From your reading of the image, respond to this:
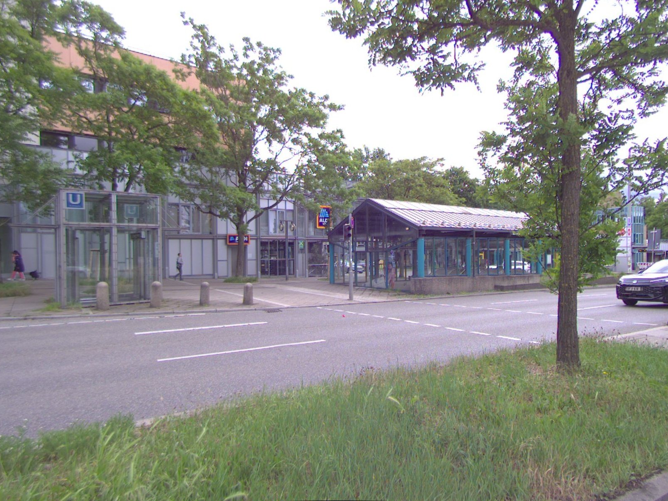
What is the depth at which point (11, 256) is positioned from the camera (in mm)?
23217

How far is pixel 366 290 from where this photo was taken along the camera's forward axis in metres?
18.7

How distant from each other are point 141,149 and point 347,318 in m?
10.8

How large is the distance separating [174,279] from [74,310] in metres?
11.6

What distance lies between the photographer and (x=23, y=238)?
23395 millimetres

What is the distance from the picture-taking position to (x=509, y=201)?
4670 millimetres

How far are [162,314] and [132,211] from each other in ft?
19.7

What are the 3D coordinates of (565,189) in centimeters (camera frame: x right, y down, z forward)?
(240, -61, 421)

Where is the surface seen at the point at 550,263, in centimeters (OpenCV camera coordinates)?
(246, 14, 461)

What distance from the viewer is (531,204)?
4.69 meters

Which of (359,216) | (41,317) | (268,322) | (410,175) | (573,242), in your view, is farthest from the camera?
(410,175)

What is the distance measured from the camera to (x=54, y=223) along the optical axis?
42.4ft

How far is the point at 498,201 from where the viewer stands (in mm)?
4693

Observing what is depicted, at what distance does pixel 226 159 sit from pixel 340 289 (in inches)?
403

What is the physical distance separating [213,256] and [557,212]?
27.6 metres

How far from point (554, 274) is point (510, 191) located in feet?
3.28

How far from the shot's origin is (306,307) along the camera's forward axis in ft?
43.0

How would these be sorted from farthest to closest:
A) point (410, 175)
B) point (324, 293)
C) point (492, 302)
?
point (410, 175), point (324, 293), point (492, 302)

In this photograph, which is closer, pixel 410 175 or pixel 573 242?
pixel 573 242

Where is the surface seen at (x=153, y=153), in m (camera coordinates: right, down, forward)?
(-7.00, -3.61, 16.12)

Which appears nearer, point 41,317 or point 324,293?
point 41,317

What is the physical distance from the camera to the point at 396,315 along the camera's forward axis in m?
11.1
